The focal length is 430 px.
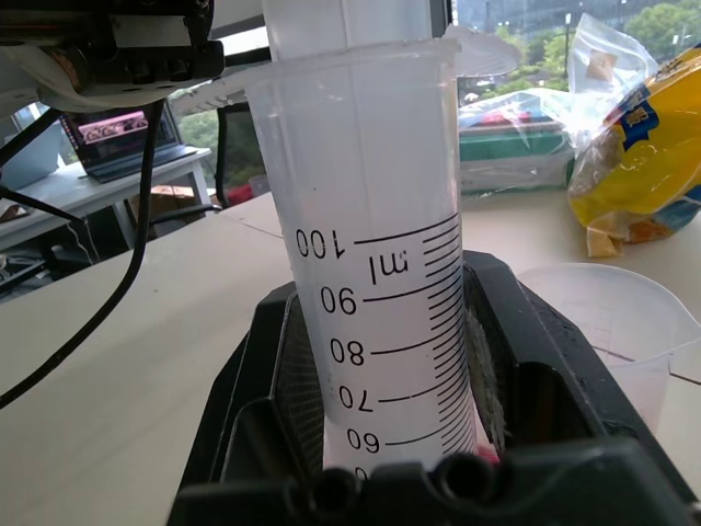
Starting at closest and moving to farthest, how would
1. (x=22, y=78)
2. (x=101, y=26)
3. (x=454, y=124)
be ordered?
1. (x=454, y=124)
2. (x=101, y=26)
3. (x=22, y=78)

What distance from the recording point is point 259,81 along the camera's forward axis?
0.067m

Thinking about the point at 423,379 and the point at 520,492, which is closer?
the point at 520,492

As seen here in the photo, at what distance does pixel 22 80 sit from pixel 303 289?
0.170 meters

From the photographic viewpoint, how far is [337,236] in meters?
0.071

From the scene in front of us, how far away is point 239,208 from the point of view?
0.647 m

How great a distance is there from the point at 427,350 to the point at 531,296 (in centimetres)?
2.0

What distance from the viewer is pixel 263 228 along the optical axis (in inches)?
21.93

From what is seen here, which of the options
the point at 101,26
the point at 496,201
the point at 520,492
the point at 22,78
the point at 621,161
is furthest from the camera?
the point at 496,201

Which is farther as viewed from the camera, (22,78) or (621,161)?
(621,161)

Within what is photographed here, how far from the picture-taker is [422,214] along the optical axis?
0.071 m

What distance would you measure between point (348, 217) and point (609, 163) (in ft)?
1.155

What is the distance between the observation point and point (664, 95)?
0.309 m

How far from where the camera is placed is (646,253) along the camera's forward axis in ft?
1.139

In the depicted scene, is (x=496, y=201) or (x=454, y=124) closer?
(x=454, y=124)

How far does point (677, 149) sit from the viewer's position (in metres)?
0.307

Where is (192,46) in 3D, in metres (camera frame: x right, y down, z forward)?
(-0.046, -0.064, 0.130)

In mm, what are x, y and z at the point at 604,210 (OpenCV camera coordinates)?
(206, -41, 348)

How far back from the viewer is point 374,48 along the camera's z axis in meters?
0.063

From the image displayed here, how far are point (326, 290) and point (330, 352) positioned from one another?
1.3cm

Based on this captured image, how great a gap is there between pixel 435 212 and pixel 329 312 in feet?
0.082

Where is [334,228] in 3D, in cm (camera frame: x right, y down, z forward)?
(-0.2, -0.5, 7.1)
